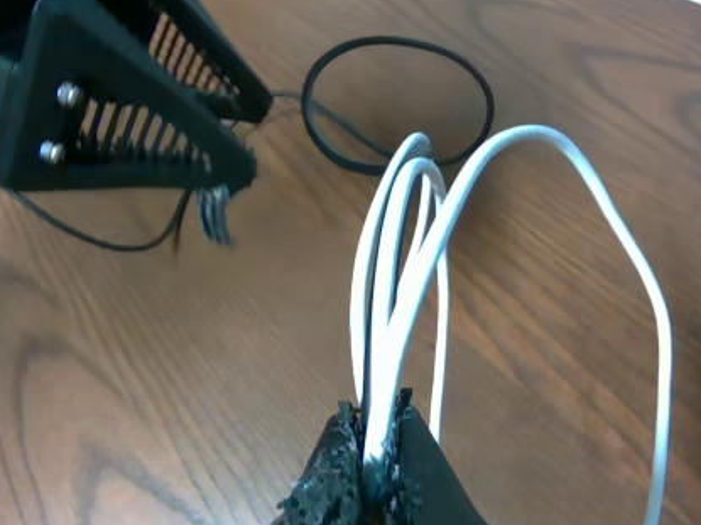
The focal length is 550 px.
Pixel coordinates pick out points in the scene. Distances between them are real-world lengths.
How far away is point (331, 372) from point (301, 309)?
50 mm

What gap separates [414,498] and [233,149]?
145 mm

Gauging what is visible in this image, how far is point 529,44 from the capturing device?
1.486 feet

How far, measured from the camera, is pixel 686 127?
38.4 centimetres

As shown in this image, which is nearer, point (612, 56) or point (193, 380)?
point (193, 380)

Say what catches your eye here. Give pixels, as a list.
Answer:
- black cable ring (399, 105)
- white cable (399, 299)

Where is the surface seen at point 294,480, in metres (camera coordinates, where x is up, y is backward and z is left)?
(-0.126, -0.316, 0.032)

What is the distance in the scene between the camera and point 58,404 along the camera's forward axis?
0.37 metres

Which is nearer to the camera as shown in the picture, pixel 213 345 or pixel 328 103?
pixel 213 345

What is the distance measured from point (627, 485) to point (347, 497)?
0.894 feet

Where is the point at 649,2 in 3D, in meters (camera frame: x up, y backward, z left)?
(0.218, -0.451, -0.251)

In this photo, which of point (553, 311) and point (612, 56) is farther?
point (612, 56)

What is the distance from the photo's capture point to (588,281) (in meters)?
0.34

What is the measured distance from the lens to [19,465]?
35.3 cm

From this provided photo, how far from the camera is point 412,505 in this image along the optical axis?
65mm

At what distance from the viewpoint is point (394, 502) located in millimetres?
69

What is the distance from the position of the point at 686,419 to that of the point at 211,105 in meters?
0.29

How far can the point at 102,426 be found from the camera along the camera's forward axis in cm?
35.5
